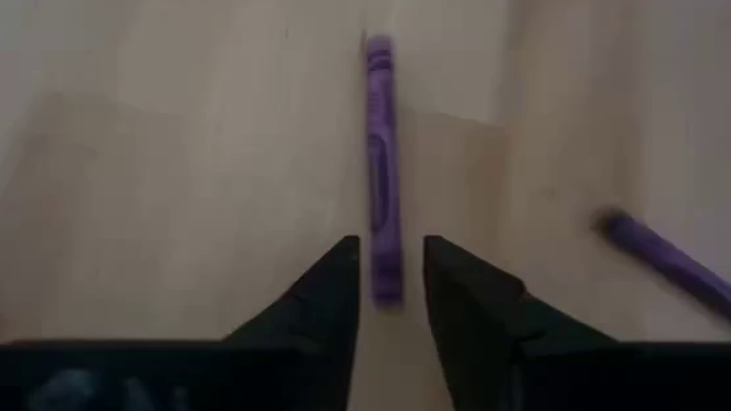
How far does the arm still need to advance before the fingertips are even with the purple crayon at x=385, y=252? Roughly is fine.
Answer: Roughly 1cm
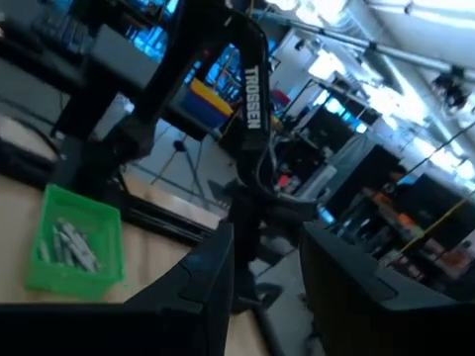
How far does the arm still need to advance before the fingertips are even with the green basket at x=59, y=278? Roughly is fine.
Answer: Roughly 22cm
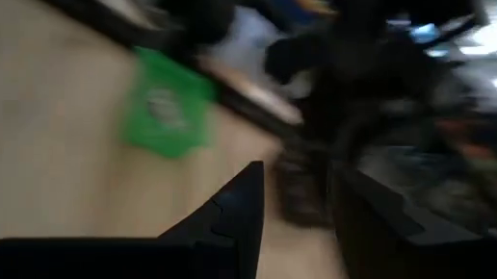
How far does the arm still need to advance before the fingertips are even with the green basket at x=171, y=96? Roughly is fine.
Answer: Roughly 39cm
